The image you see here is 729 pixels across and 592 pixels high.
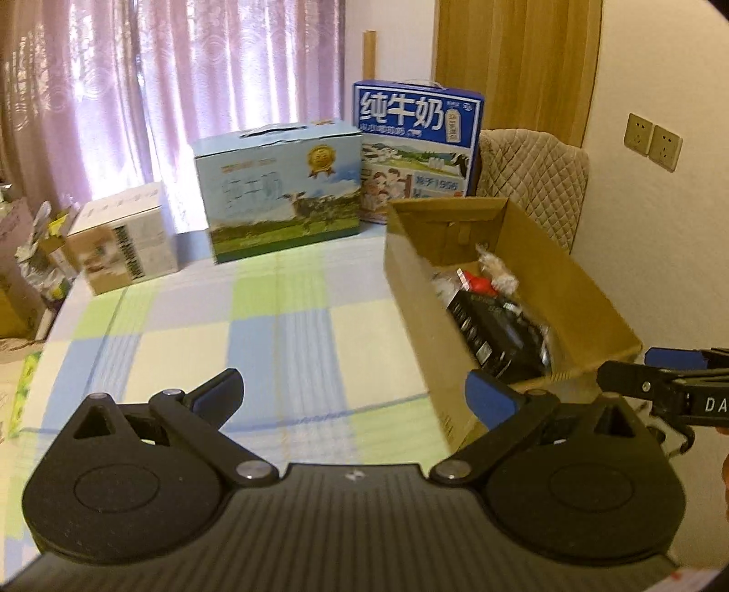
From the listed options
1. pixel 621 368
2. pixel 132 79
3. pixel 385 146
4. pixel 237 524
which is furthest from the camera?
pixel 132 79

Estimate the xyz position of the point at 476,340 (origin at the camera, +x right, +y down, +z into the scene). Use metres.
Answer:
(0.140, 0.059, 0.370)

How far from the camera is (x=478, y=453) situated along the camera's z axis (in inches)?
2.55

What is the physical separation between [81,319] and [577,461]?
2.134 feet

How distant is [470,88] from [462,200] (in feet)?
1.01

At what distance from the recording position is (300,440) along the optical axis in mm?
338

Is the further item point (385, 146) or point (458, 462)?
point (385, 146)

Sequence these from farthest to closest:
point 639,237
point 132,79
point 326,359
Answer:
point 132,79 → point 639,237 → point 326,359

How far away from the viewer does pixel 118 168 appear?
1184 millimetres

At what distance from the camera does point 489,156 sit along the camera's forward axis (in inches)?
25.15

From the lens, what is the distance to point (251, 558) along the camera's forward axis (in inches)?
1.45

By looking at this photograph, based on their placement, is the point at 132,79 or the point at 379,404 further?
the point at 132,79

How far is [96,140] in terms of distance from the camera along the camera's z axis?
106.1cm

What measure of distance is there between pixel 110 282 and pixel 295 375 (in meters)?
0.39

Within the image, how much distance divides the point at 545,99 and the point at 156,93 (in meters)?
1.38

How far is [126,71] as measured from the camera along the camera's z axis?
3.018 feet

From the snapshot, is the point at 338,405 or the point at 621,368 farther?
the point at 338,405

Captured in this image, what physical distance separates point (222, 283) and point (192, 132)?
106.6 cm

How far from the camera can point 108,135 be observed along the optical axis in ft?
3.52

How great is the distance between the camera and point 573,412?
78mm

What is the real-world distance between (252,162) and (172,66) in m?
1.05

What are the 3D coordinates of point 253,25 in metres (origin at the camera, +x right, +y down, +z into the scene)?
(-0.400, -1.048, 0.999)

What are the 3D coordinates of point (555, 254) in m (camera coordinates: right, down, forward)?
(0.277, -0.048, 0.409)
